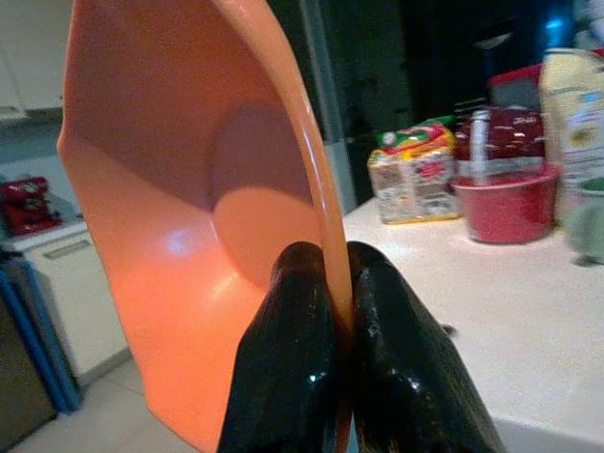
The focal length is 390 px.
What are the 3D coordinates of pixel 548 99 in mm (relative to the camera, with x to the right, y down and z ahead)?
(292, -151, 461)

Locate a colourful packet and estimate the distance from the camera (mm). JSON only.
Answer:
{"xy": [414, 175], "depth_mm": 613}

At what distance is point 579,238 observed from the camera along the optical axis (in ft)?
1.321

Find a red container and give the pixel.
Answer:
(508,200)

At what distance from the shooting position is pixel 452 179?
587mm

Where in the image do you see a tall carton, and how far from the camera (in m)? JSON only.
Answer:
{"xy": [581, 102], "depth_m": 0.430}

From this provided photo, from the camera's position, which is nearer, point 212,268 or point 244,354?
point 244,354

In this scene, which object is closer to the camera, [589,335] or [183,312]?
[183,312]

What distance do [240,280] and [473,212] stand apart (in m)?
0.402

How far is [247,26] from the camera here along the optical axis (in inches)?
2.55

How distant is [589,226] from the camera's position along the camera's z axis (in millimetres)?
390

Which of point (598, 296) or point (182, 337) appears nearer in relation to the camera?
point (182, 337)

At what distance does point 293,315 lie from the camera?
6.2cm

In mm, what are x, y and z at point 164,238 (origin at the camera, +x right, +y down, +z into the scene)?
(-67, 6, 190)

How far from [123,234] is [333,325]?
0.152 metres

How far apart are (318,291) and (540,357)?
0.304 metres

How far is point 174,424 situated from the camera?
14.8 cm

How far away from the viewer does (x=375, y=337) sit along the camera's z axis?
0.198ft

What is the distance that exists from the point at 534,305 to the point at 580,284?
5.7 cm

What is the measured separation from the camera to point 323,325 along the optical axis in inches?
2.39
